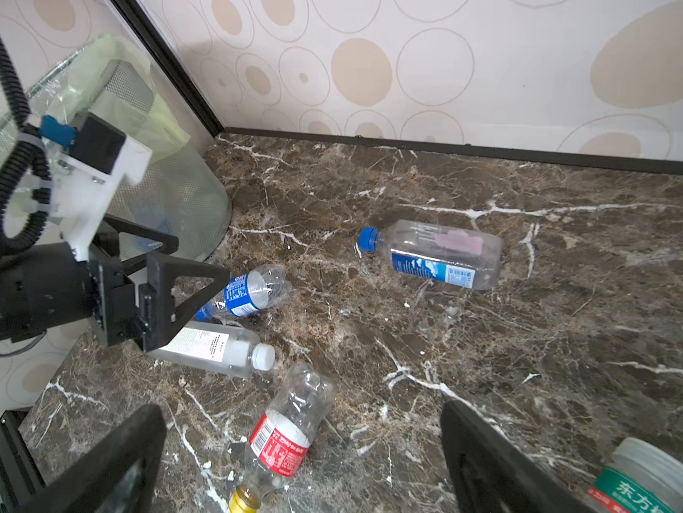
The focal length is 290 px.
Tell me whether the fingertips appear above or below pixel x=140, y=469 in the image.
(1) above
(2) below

1

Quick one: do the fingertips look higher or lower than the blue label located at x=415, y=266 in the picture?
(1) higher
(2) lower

2

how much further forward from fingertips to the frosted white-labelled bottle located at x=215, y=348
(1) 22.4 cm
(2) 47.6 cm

1

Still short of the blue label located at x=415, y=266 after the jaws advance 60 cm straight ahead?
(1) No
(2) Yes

1

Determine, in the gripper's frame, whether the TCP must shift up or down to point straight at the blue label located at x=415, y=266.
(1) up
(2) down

2

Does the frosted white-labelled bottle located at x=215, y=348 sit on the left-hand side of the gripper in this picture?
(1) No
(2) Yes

2

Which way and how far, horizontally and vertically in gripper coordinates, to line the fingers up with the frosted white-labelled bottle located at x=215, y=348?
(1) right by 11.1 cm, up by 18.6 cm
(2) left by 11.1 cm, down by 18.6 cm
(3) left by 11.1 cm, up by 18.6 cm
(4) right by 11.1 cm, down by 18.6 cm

2

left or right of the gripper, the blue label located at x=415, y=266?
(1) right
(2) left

1

